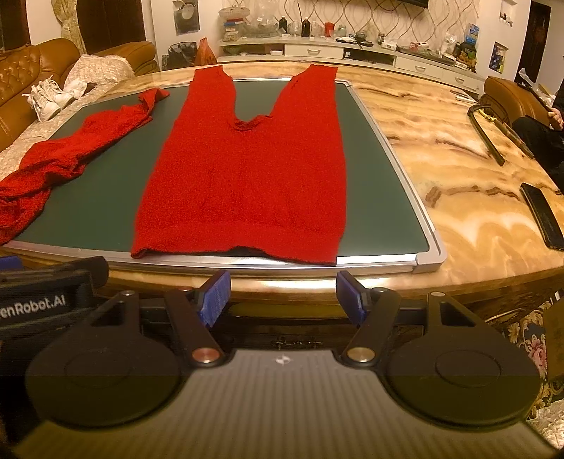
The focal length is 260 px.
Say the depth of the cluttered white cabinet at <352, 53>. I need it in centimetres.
186.5
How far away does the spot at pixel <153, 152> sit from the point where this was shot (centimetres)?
41.9
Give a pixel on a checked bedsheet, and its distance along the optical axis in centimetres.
no checked bedsheet in this image
